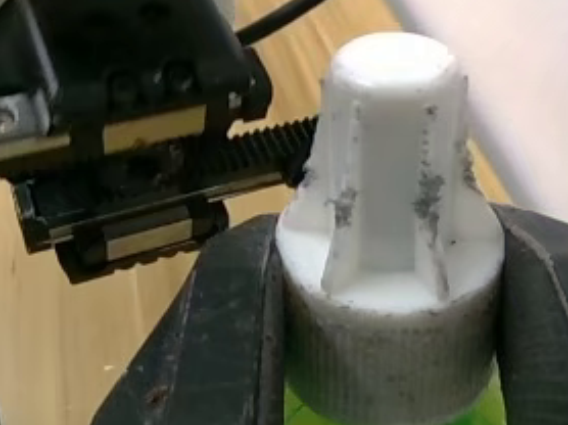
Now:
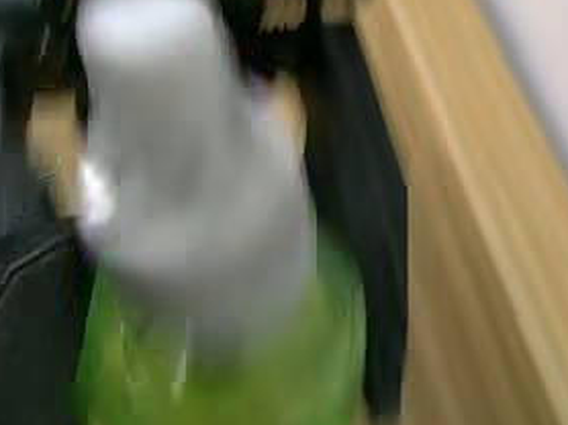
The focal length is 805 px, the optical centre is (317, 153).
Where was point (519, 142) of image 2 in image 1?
hidden
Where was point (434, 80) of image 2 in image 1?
hidden
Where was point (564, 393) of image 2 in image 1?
out of view
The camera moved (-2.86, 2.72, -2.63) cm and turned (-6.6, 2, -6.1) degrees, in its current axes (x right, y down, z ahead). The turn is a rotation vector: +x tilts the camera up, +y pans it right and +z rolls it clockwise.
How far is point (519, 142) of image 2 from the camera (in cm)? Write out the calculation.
In image 1: hidden, so can't triangulate
Depth ≈ 41.3 cm
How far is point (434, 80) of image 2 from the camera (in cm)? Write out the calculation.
In image 1: hidden, so can't triangulate
Depth ≈ 43.9 cm
